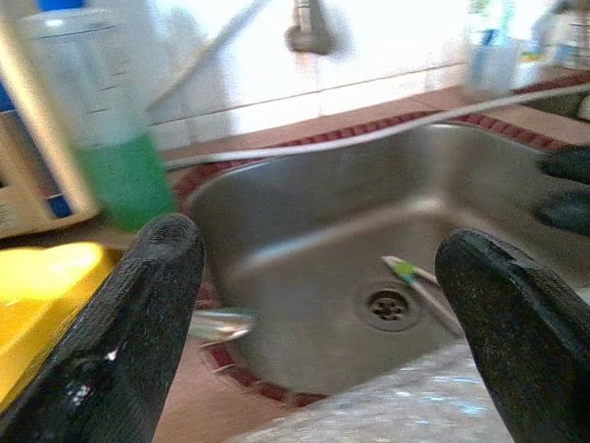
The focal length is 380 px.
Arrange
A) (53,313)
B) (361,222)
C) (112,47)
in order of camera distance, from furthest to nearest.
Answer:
1. (361,222)
2. (112,47)
3. (53,313)

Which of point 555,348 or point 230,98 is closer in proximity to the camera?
point 555,348

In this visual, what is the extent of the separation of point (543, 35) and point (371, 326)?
508 millimetres

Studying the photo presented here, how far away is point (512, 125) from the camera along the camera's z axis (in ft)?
1.554

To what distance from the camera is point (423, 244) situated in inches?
20.79

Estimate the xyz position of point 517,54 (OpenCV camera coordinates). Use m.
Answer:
(0.310, -0.234, 0.517)

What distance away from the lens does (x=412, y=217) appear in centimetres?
56.9

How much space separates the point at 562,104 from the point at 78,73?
2.198ft

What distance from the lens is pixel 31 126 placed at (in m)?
0.273

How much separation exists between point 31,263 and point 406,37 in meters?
0.554

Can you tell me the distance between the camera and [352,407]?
17.0 cm

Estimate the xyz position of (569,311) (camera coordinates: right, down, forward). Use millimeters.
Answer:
(47, 16, 64)

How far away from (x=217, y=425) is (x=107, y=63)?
0.256m

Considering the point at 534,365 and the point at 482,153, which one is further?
the point at 482,153

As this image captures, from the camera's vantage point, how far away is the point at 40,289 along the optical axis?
213 mm

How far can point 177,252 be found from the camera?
81mm

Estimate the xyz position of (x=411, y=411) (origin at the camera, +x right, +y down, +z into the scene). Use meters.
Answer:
(0.052, 0.086, 0.167)

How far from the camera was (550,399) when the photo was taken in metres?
0.064

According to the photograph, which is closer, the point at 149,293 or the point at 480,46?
the point at 149,293

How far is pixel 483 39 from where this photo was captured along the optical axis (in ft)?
1.642

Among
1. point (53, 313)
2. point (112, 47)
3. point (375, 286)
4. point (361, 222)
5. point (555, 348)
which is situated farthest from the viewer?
point (361, 222)

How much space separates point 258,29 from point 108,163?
28.1 centimetres

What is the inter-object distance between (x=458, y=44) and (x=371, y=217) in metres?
0.317
